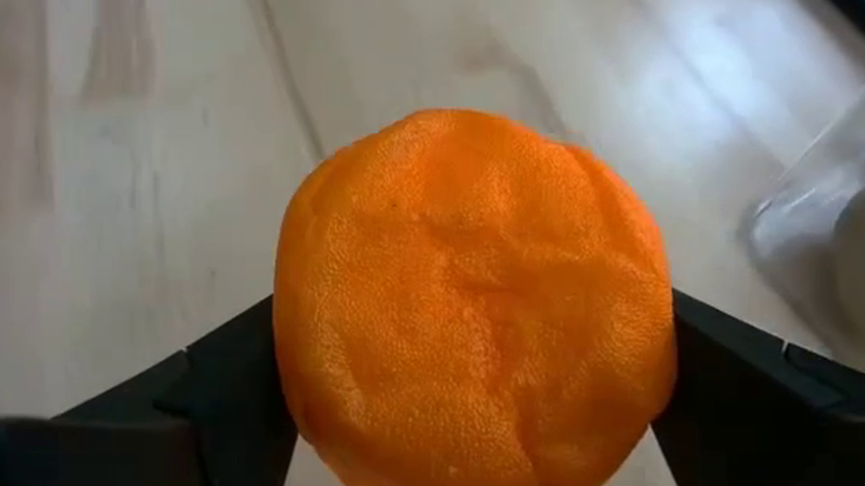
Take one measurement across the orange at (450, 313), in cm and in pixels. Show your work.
Actual size: about 6.1 cm
Edges: (274, 313), (670, 313)
Apparent size = 670 - 274 = 396 px
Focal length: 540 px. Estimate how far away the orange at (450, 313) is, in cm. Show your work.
Distance from the camera = focal length * actual size / apparent size = 540 * 6.1 / 396 = 8.3 cm
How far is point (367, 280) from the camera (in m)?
0.081
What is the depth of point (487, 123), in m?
0.095
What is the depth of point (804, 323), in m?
0.223
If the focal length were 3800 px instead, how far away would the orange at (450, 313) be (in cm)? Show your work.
Distance from the camera = focal length * actual size / apparent size = 3800 * 6.1 / 396 = 58.5 cm
